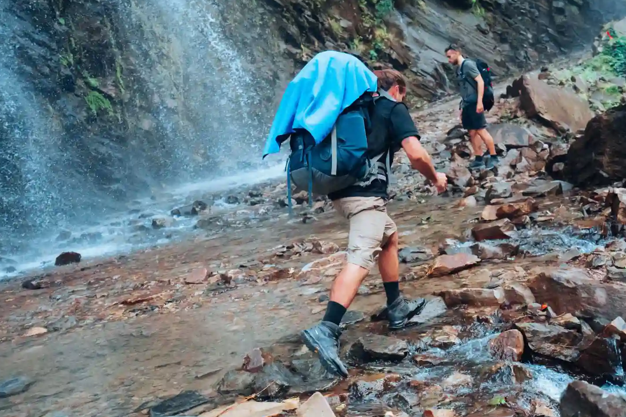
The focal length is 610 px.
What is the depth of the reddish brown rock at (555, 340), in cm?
336.9
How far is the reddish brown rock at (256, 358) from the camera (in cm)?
360.9
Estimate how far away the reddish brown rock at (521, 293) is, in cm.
395.3
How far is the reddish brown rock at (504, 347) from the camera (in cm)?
336.1
